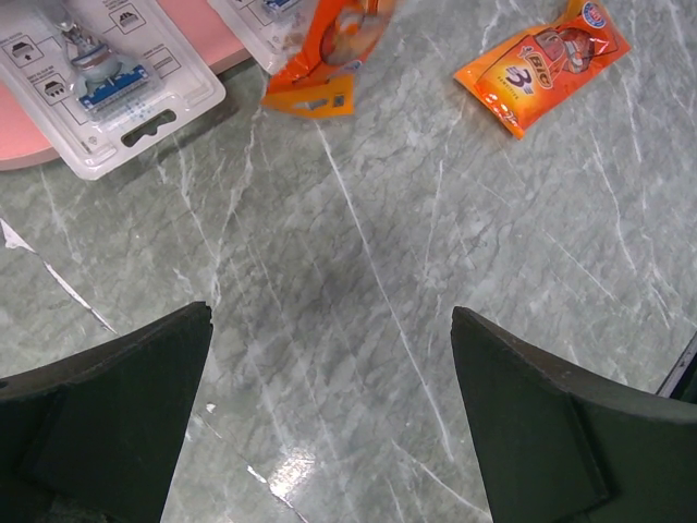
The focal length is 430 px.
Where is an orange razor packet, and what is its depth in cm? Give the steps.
Position in the image: (538, 68)
Edge pixels: (521, 32), (571, 94)
Apparent size = √((571 - 521)² + (94 - 32)²) = 80 px
True size ≈ 6.7 cm
Depth = focal length × true size / apparent size = 430 × 6.7 / 80 = 36.0 cm
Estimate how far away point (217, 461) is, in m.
0.27
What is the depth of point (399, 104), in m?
0.34
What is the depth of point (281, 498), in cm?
27.7
